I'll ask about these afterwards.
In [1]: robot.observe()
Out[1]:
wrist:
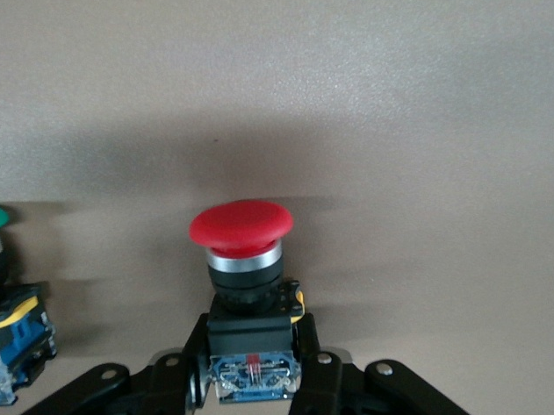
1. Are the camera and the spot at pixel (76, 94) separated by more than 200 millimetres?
No
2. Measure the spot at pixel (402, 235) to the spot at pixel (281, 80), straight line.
85 millimetres
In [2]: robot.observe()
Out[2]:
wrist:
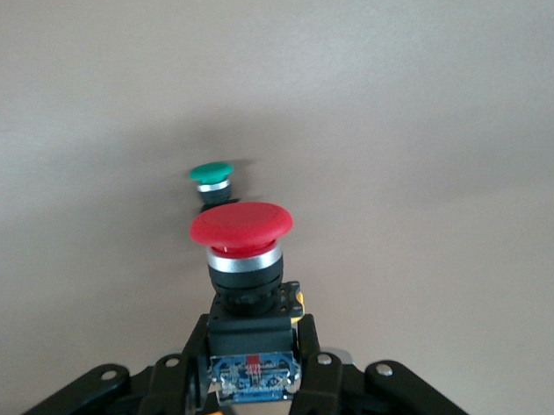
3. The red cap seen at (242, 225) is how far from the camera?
130 millimetres
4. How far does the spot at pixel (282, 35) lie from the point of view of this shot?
287 millimetres
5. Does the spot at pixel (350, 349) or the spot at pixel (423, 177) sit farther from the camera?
The spot at pixel (350, 349)
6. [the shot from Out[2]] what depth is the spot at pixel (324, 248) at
351 millimetres
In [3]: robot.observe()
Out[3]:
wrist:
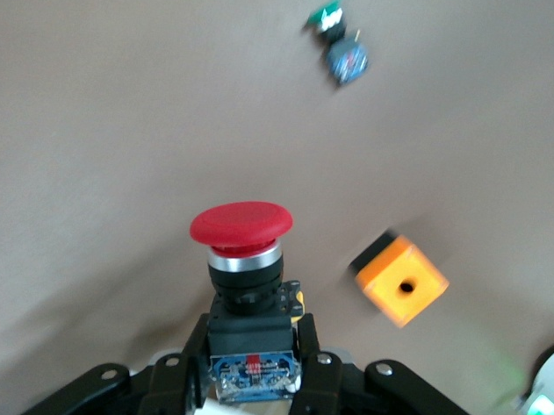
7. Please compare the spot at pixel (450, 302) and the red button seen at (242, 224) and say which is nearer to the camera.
The red button seen at (242, 224)
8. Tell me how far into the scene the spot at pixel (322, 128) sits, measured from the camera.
403 millimetres
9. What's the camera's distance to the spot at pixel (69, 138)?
378 millimetres
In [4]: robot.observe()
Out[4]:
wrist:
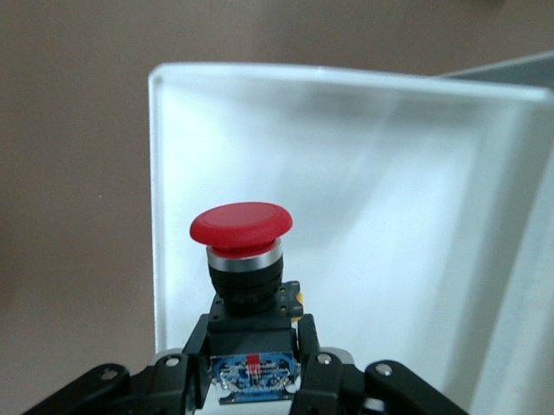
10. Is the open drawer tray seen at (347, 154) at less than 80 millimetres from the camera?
No
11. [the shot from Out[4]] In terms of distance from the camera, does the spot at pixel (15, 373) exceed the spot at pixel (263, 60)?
Yes
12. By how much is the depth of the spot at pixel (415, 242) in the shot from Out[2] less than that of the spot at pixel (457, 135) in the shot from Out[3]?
71 millimetres
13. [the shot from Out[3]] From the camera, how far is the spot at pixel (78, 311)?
436 millimetres
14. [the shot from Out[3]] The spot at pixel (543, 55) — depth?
404 millimetres
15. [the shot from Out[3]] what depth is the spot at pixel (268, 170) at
410 millimetres
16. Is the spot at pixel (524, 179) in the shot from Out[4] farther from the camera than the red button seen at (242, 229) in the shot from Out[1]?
Yes
